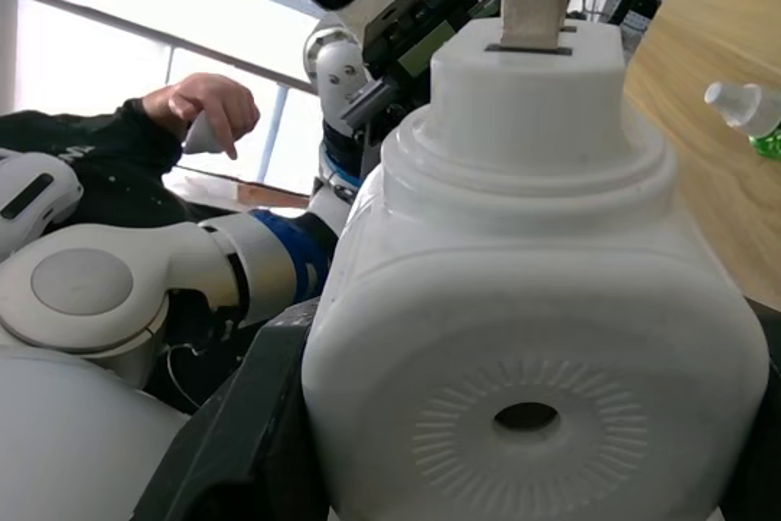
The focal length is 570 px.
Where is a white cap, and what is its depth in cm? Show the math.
Pixel: (752, 108)
Opposite edges: (737, 128), (751, 83)
Size in pixels = √((751 − 737)² + (128 − 83)²) = 47 px
Physical size ≈ 2.6 cm
Depth = focal length × physical size / size in pixels = 570 × 2.6 / 47 = 31.5 cm
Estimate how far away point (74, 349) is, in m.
0.238
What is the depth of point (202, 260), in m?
0.291
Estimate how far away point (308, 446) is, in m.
0.071
